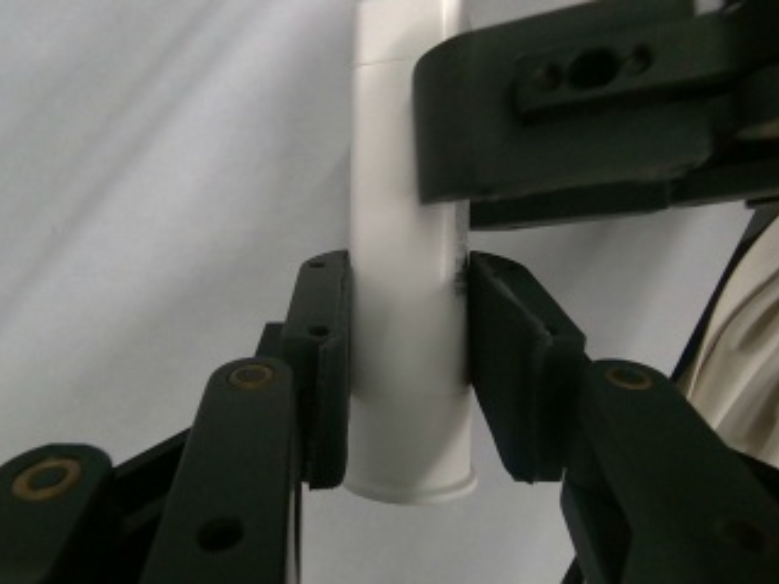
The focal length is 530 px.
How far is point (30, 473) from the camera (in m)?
0.058
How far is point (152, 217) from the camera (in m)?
0.120
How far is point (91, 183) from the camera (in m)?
0.116
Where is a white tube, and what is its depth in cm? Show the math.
Pixel: (410, 468)
Edges: (351, 251), (463, 251)
Size in the image = 463 - 351 = 112 px
True size ~ 2.0 cm
Depth = focal length * true size / size in the image = 530 * 2.0 / 112 = 9.5 cm
